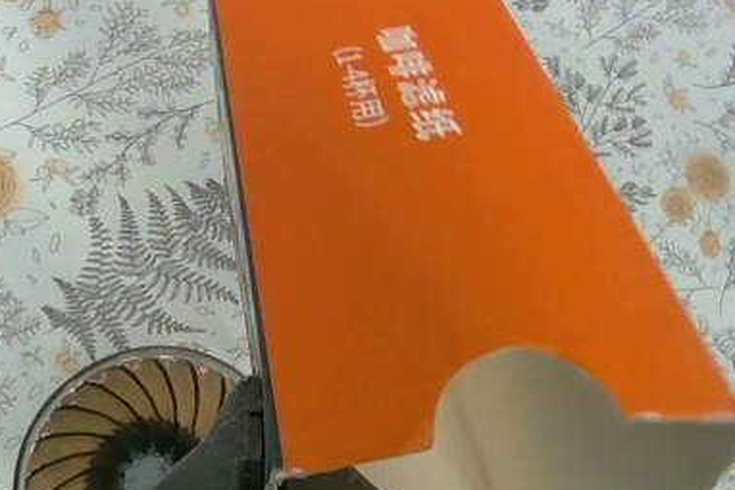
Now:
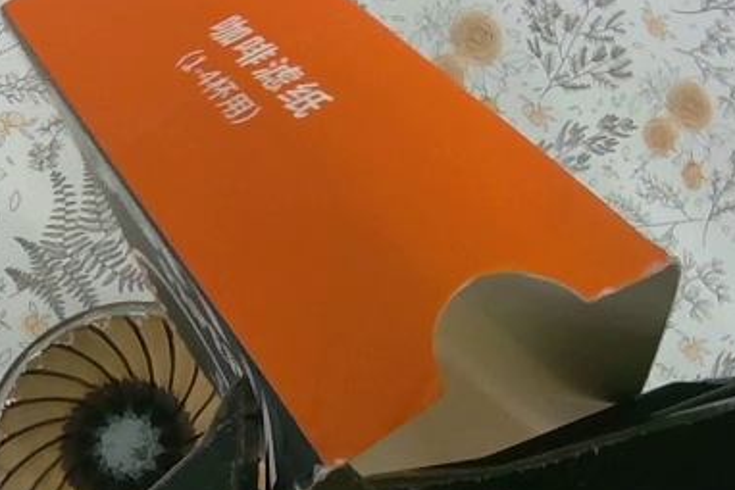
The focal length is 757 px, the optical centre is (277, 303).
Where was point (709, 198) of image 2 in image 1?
[725, 267]
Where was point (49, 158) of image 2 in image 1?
[88, 204]
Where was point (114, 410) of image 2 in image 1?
[138, 447]
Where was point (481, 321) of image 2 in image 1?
moved
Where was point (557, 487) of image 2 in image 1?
moved
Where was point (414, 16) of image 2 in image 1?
hidden
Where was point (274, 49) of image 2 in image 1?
moved
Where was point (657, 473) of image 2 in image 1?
moved
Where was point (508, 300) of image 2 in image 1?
moved
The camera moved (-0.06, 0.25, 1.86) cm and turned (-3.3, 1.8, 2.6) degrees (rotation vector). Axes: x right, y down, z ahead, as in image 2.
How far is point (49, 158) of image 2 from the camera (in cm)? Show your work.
Same point in image 1: (88, 204)
Lens distortion: small
With the camera's turn undone = (88, 204) rotated by (3.3, -1.8, -2.6) degrees = (55, 168)
Parallax in y = 168 − 158 = 10 px
Pixels from centre = 168 − 303 = -135 px
Depth = (focal length × move down − pixels from centre × move ahead) / parallax = (757 × 0.25 − (-135) × 1.86) / 10 = (189.25 − (-251.1)) / 10 = 440.35 / 10 = 44.0 cm
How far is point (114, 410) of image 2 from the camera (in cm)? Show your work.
Same point in image 1: (138, 447)
Lens distortion: small
With the camera's turn undone = (138, 447) rotated by (3.3, -1.8, -2.6) degrees = (120, 410)
Parallax in x = 120 − 114 = 6 px, too small to triangulate
Depth ≈ 33.9 cm
